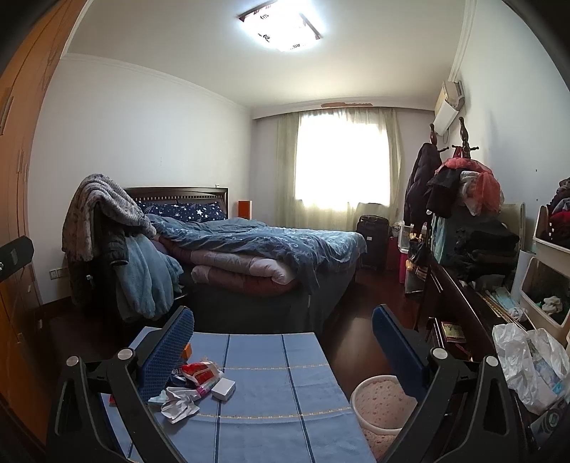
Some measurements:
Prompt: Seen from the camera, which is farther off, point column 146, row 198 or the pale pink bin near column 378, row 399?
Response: point column 146, row 198

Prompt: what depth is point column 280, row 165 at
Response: about 3.61 m

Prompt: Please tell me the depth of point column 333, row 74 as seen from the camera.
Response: about 2.13 m

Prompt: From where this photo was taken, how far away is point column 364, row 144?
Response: about 2.93 m

